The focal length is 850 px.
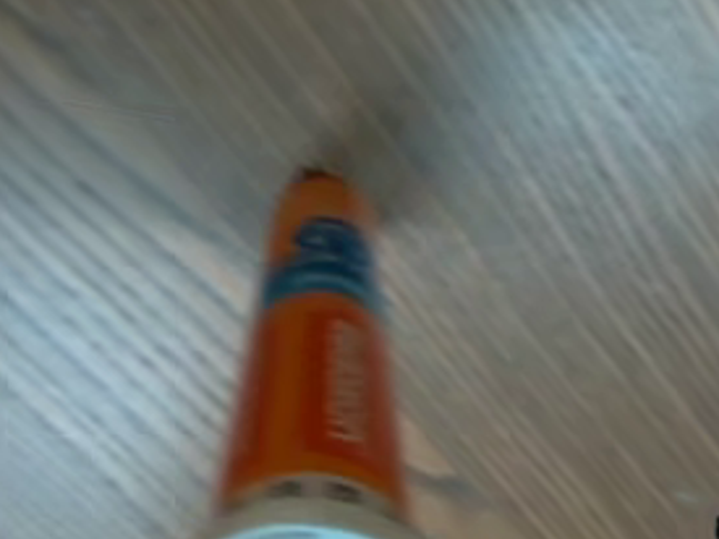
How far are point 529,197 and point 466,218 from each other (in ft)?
0.055

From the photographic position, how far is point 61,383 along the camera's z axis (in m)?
0.237

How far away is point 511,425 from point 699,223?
0.076m

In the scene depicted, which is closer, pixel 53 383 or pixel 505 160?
pixel 505 160

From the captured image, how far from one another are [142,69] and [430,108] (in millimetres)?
71

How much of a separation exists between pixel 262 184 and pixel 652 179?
0.099m

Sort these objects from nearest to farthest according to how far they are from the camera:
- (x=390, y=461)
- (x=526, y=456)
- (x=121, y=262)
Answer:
(x=390, y=461)
(x=121, y=262)
(x=526, y=456)

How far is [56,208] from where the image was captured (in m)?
0.217

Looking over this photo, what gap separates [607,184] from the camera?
21.7 cm

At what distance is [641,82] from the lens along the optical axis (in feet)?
0.680

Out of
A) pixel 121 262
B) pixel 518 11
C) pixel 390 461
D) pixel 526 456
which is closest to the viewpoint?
pixel 390 461

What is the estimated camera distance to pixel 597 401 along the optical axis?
243 mm

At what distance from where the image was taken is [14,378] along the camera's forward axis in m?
0.236

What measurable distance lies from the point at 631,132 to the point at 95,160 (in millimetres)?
135

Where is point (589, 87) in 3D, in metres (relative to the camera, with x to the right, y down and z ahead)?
(0.056, -0.045, 0.208)

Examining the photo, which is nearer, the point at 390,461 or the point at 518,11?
the point at 390,461

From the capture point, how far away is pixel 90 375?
23.6 cm

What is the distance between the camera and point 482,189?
217 mm

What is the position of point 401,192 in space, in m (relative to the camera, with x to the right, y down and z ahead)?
(0.011, -0.020, 0.217)

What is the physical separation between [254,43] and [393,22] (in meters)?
0.033

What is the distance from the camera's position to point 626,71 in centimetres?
20.6

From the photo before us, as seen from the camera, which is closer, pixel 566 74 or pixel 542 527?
pixel 566 74

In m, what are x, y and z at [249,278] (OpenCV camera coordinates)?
(-0.029, 0.002, 0.226)
